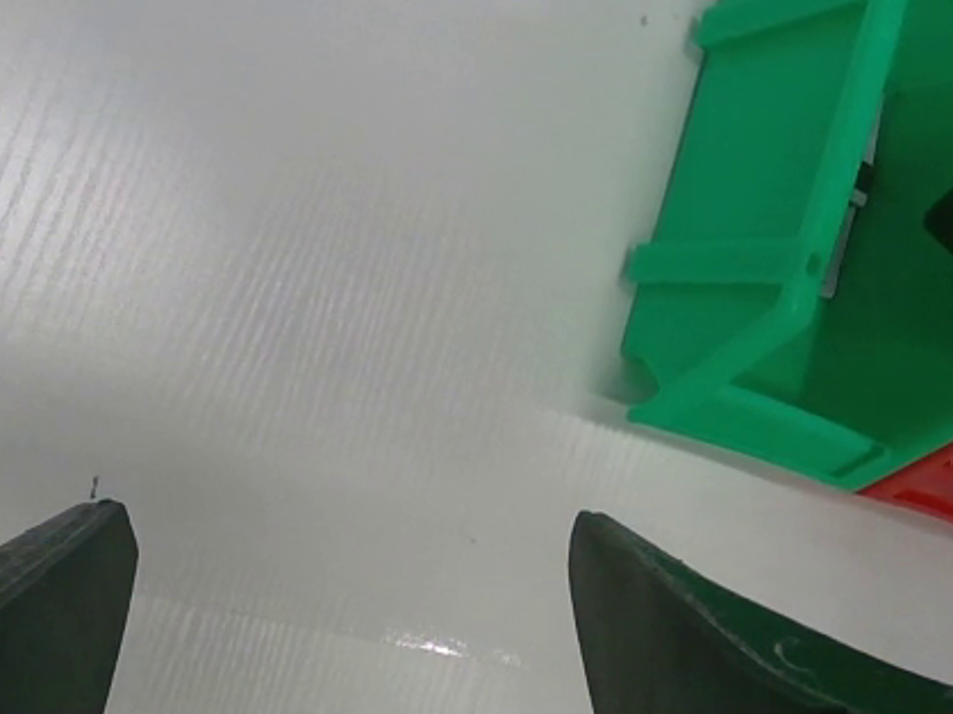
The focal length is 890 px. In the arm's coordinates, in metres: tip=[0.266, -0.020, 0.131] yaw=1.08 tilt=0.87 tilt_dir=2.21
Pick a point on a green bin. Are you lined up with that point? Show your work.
Green bin: pixel (883, 46)
Spot straight below the gripper: (175, 431)
Offset right in the picture ≈ 0.189 m
Offset up in the picture ≈ 0.113 m
Picture right, in the arm's axes = (cos(yaw), sin(yaw)) = (cos(1.08), sin(1.08)) = (0.471, 0.882)
Picture up, in the arm's axes = (-sin(yaw), cos(yaw)) = (-0.882, 0.471)
Move = offset right · picture right + offset up · picture up = 0.189 · (0.471, 0.882) + 0.113 · (-0.882, 0.471) = (-0.011, 0.220) m
Target = tip + move = (0.266, -0.020) + (-0.011, 0.220) = (0.255, 0.200) m
Distance to move = √((-0.011)² + 0.220²) = 0.220 m
Lined up (within 0.02 m)? 0.220 ≥ 0.02, so no
